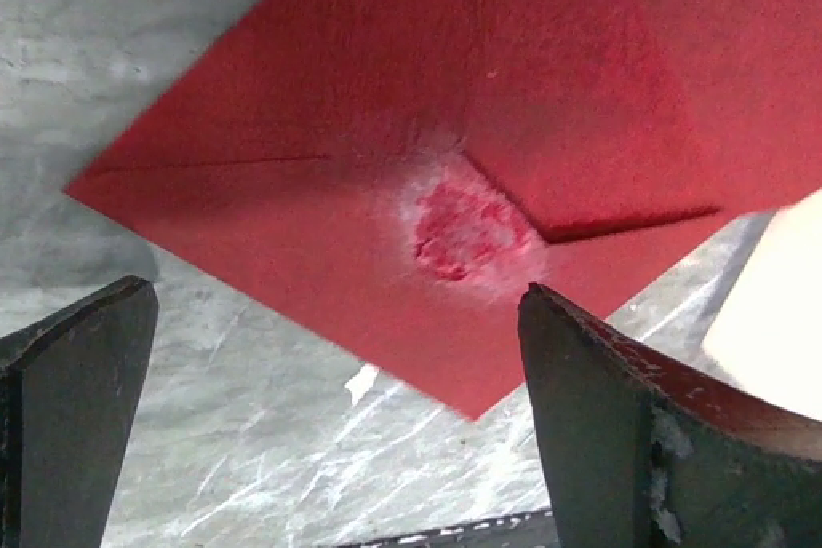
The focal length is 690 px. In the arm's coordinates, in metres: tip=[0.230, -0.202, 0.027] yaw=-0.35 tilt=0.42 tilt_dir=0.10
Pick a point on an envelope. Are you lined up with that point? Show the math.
Envelope: pixel (626, 19)
Spot straight below the gripper: (307, 238)
Gap right in the image ≈ 0.073 m
Gap up in the image ≈ 0.045 m
Image right, in the arm's axes = (cos(yaw), sin(yaw)) = (cos(-0.35), sin(-0.35)) = (0.939, -0.343)
Image up, in the arm's axes = (-sin(yaw), cos(yaw)) = (0.343, 0.939)
Move = gap right × image right + gap up × image up = 0.073 × (0.939, -0.343) + 0.045 × (0.343, 0.939) = (0.084, 0.017) m
Target = tip + move = (0.230, -0.202) + (0.084, 0.017) = (0.314, -0.185) m
Distance to move = √(0.084² + 0.017²) = 0.086 m
Lined up (within 0.02 m)? 0.086 ≥ 0.02, so no
